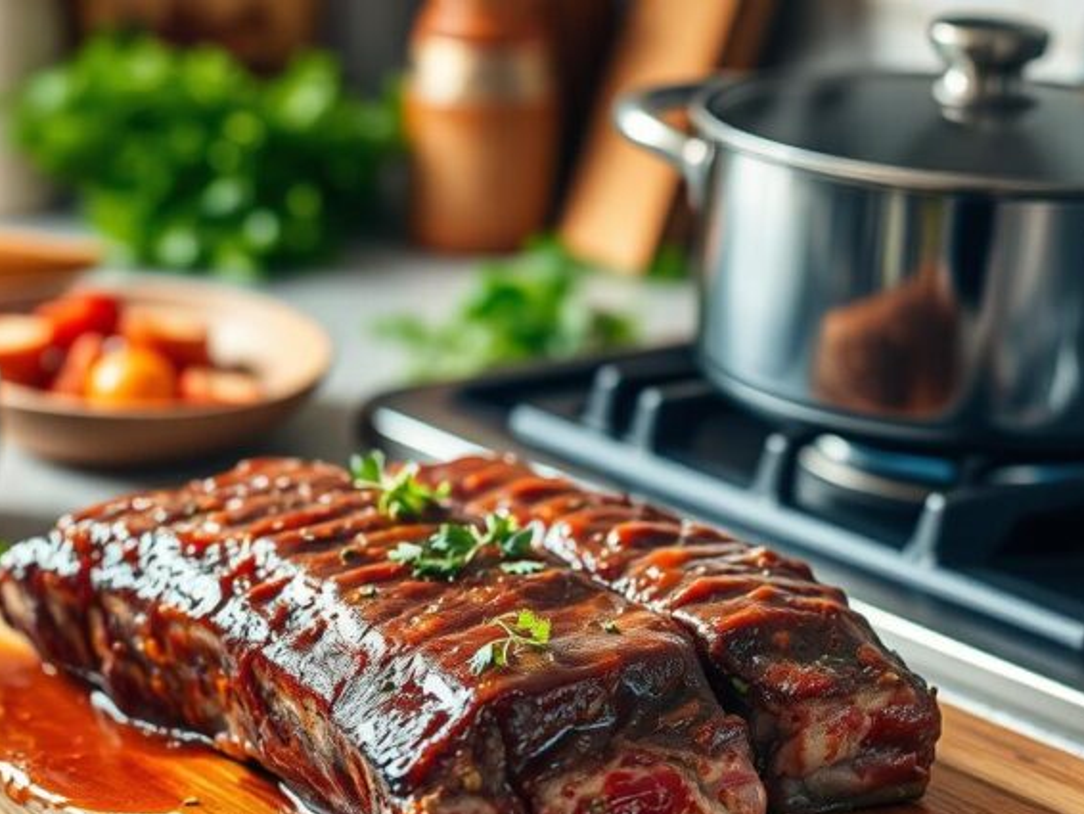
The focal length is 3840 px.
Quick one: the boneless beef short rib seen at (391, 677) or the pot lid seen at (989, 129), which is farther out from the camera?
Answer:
The pot lid
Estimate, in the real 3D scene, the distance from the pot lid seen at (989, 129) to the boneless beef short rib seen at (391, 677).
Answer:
1.2 ft
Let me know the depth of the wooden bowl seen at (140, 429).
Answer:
4.9 ft
